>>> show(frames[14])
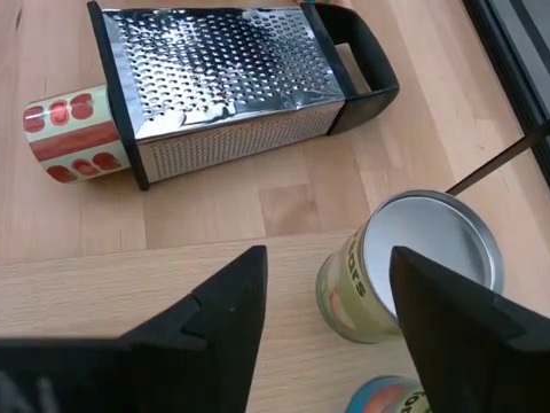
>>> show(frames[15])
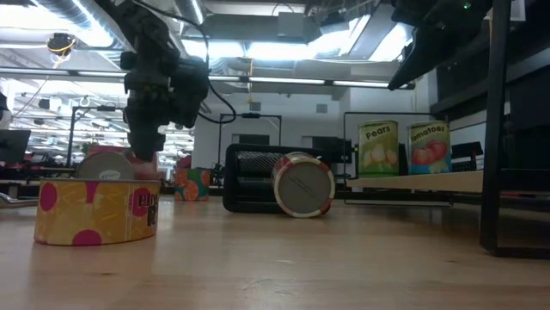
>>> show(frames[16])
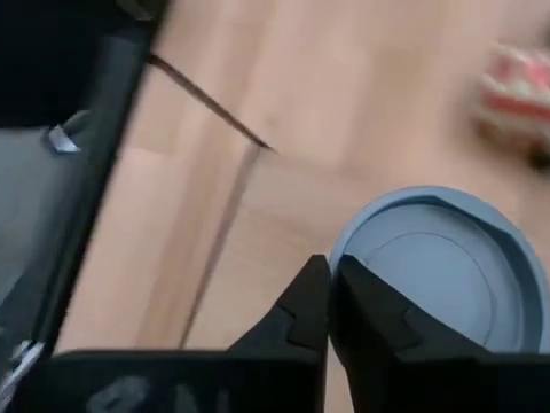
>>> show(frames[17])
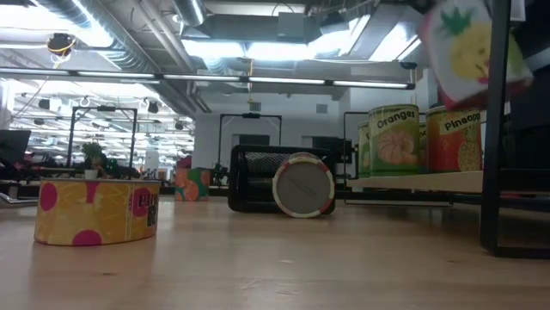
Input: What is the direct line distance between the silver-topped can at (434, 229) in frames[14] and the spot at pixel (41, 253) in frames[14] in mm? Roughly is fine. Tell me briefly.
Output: About 273 millimetres, straight-line.
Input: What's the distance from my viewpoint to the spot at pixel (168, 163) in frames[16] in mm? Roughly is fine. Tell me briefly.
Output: About 327 millimetres.
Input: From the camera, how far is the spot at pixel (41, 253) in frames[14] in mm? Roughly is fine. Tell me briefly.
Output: Roughly 283 millimetres.
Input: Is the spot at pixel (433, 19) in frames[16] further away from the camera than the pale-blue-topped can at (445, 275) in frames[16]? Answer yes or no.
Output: Yes
